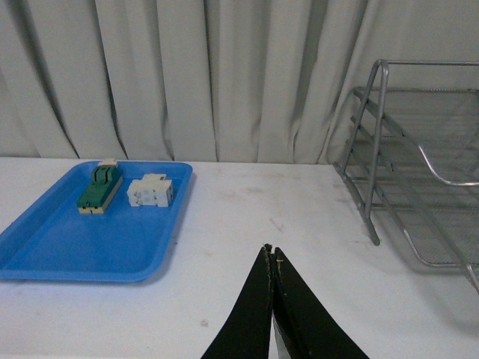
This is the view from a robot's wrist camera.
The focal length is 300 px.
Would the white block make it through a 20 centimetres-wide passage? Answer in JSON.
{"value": true}

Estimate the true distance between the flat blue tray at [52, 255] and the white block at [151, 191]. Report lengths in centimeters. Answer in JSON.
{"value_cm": 18.2}

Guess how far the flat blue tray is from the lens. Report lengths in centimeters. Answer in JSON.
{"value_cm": 45.7}

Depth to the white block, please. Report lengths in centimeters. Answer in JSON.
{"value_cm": 54.4}

